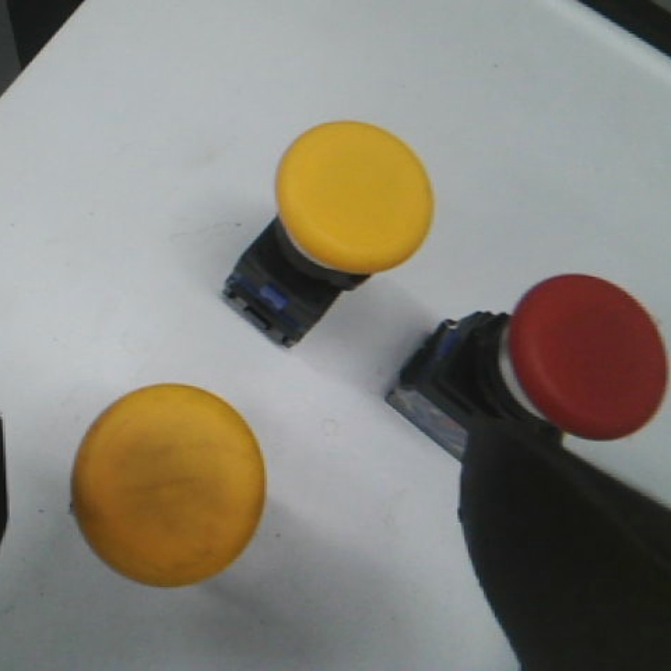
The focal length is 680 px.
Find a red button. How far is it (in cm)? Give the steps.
Pixel: (583, 343)
Edges: (549, 278), (627, 434)
Size in pixels = sqrt((627 - 549)**2 + (434 - 278)**2) = 174 px
Real size ~ 3.8 cm
Depth = focal length * real size / size in pixels = 680 * 3.8 / 174 = 14.9 cm
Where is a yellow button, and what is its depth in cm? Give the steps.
Pixel: (168, 469)
Edges: (168, 385), (168, 585)
Size in pixels = 585 - 385 = 200 px
Real size ~ 3.7 cm
Depth = focal length * real size / size in pixels = 680 * 3.7 / 200 = 12.6 cm
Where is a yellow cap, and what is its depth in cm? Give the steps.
Pixel: (351, 185)
Edges: (277, 197), (432, 197)
Size in pixels = 432 - 277 = 155 px
Real size ~ 3.6 cm
Depth = focal length * real size / size in pixels = 680 * 3.6 / 155 = 15.8 cm
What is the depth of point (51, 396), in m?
0.205
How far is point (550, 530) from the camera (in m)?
0.084
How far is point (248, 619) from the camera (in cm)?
19.6
